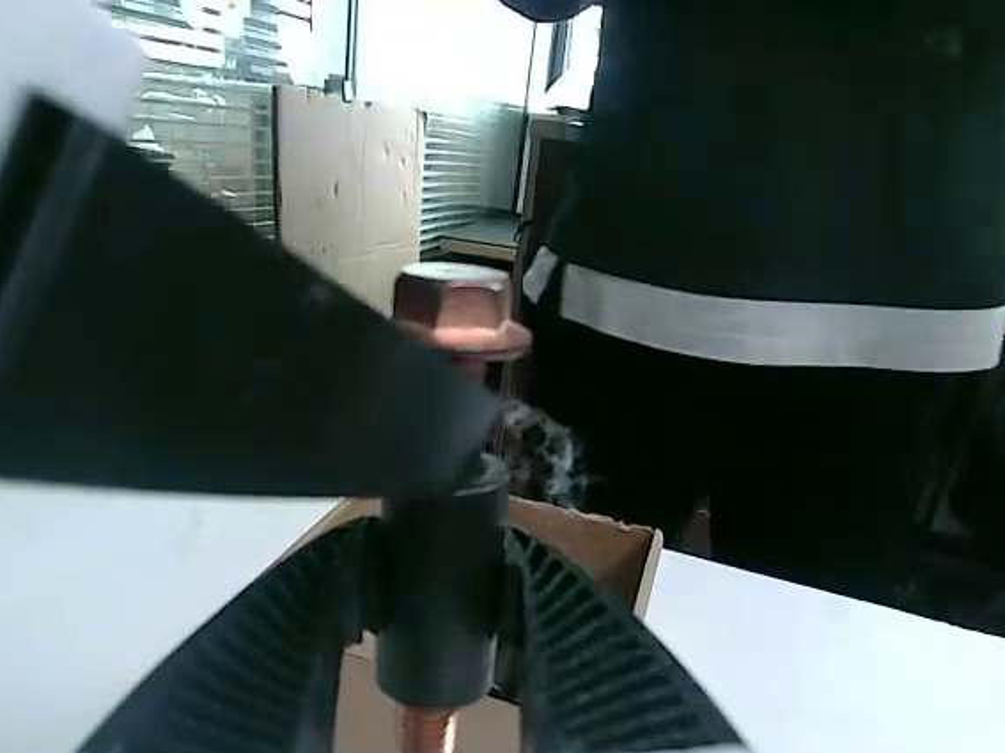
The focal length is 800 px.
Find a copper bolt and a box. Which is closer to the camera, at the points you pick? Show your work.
Copper bolt: at (426, 734), depth ≈ 13.9 cm
Box: at (619, 553), depth ≈ 40.4 cm
Comparison: 13.9 < 40.4
Answer: copper bolt
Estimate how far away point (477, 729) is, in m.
0.279
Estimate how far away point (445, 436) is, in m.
0.110
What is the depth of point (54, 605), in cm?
38.1
